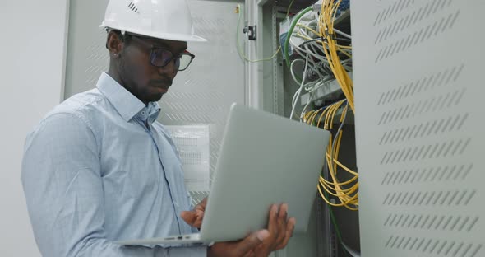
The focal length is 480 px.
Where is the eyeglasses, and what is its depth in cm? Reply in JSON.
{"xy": [167, 56], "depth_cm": 115.0}
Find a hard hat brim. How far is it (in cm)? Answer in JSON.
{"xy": [162, 35], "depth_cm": 113.8}
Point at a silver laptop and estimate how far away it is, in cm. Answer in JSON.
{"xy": [258, 176], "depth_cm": 87.4}
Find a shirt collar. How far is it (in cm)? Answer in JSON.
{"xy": [126, 100], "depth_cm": 115.0}
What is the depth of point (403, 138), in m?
0.86
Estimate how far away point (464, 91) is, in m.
0.77
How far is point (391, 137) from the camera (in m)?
0.88
